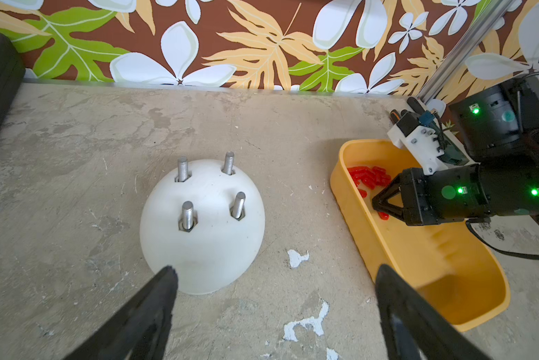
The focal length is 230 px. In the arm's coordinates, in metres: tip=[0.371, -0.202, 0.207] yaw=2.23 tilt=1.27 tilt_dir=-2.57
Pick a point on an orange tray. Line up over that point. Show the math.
Orange tray: pixel (436, 256)
Spot straight below the gripper: (224, 350)
Error right in the image ~ 0.303 m
Error up in the image ~ 0.112 m
Image right, in the arm's axes = (cos(yaw), sin(yaw)) = (cos(2.23), sin(2.23)) = (-0.612, 0.790)
Image up, in the arm's axes = (-sin(yaw), cos(yaw)) = (-0.790, -0.612)
Move = error right * image right + error up * image up = 0.303 * (-0.612, 0.790) + 0.112 * (-0.790, -0.612) = (-0.274, 0.171) m
New position = tip + move = (0.371, -0.202) + (-0.274, 0.171) = (0.097, -0.031) m
Distance to move = sqrt((-0.274)**2 + 0.171**2) = 0.323 m
Lined up before moving (within 0.02 m)? 0.323 >= 0.02, so no
